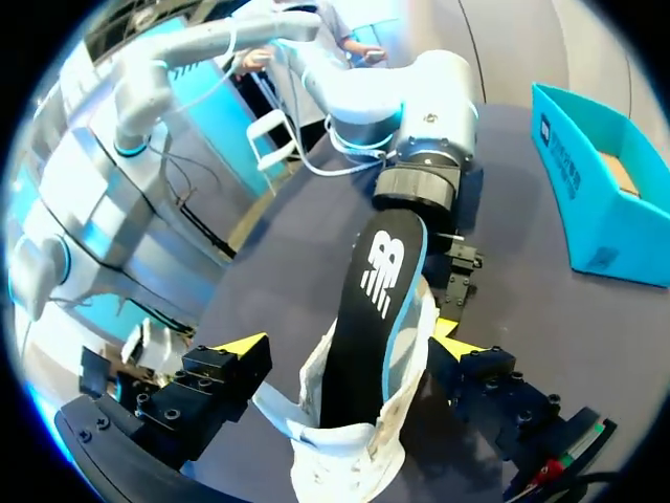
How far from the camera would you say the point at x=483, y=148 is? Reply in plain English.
Maybe 36.3 cm.
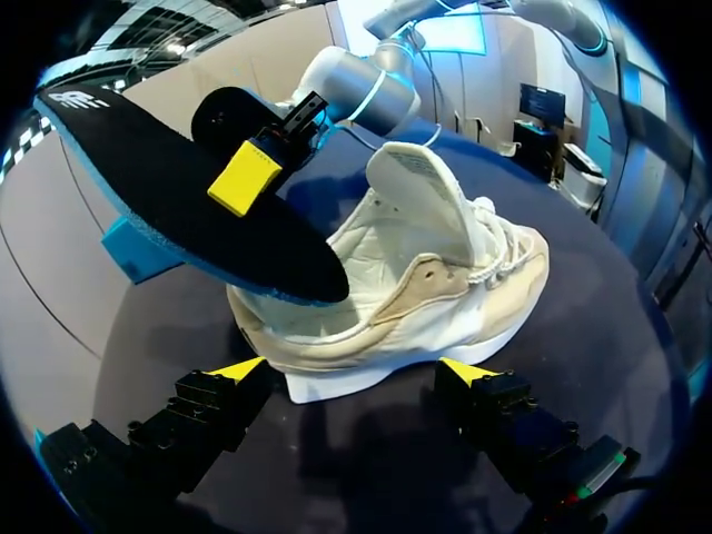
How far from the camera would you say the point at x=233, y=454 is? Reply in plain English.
Maybe 14.3 cm.
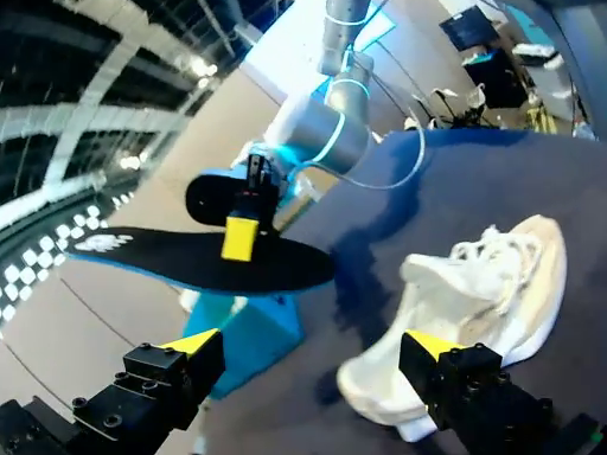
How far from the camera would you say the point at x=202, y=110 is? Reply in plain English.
Maybe 215.0 cm.
